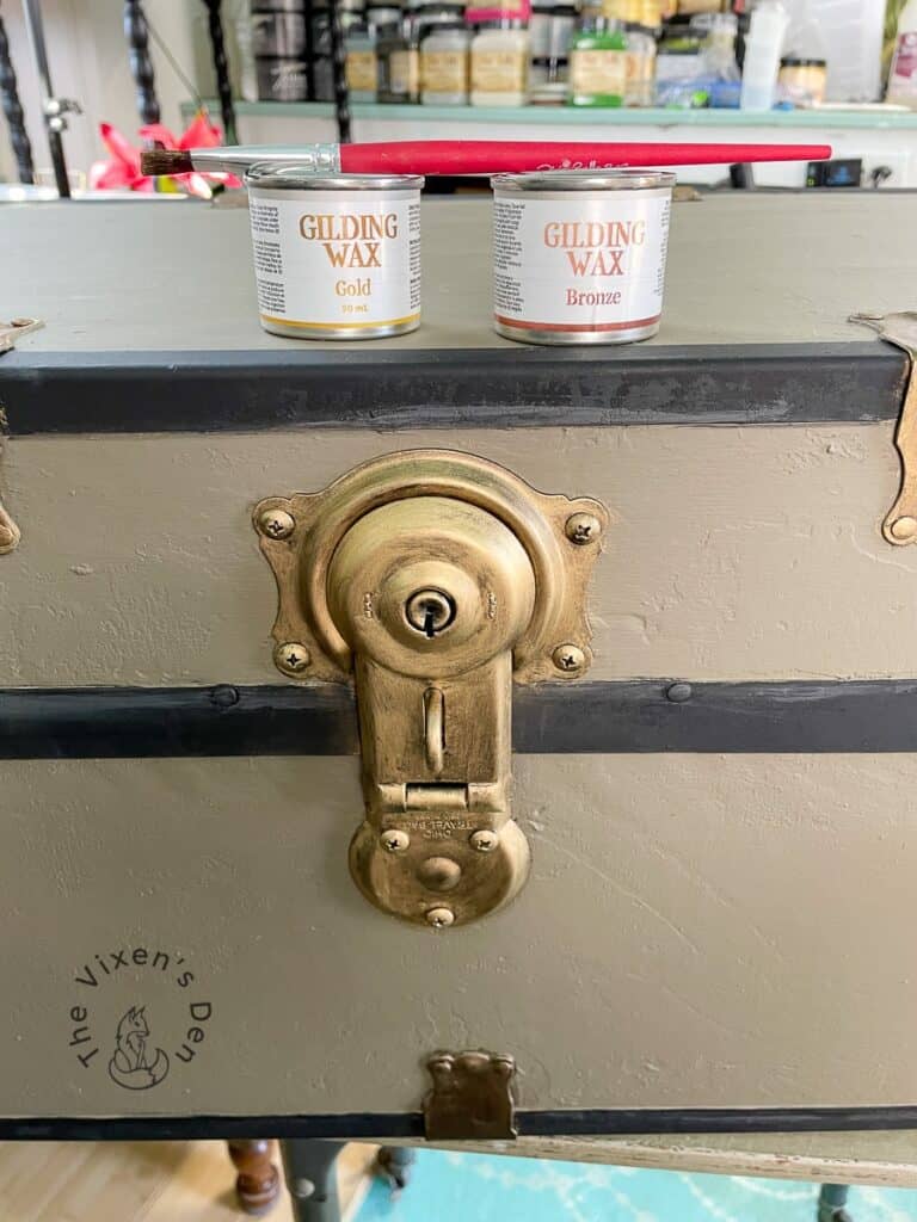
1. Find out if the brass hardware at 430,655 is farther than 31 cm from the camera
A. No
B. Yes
B
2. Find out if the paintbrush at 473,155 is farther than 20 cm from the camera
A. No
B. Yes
B
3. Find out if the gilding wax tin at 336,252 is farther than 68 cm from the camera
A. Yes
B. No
B
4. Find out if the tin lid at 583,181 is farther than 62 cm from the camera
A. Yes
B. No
B
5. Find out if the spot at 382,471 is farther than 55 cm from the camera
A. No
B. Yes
A
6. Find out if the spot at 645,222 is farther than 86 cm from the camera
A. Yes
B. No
B
